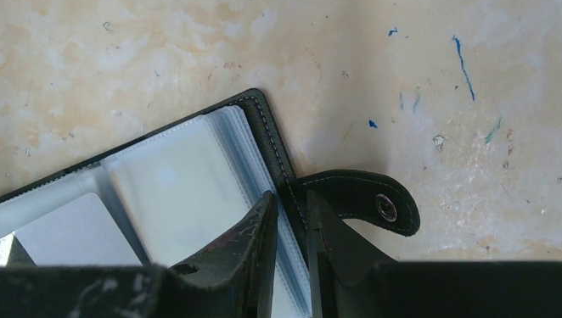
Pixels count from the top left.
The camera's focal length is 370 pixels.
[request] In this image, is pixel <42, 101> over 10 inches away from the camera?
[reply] no
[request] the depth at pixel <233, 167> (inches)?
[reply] 5.9
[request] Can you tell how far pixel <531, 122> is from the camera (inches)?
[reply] 5.0
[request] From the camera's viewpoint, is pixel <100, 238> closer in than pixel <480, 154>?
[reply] no
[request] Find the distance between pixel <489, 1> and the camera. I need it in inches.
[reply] 4.8
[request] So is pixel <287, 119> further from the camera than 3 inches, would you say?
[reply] yes
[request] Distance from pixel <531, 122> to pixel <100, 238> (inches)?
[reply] 7.1
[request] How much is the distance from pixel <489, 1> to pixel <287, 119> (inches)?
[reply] 3.4
